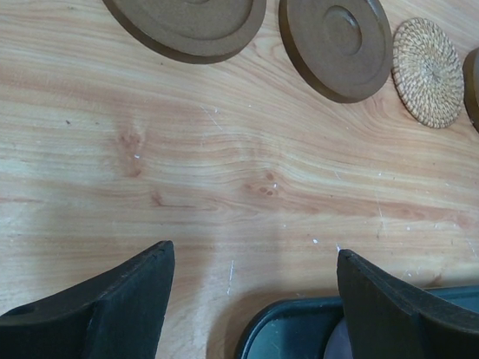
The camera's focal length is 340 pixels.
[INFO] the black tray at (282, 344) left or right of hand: Right
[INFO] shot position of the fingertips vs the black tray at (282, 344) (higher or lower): Higher
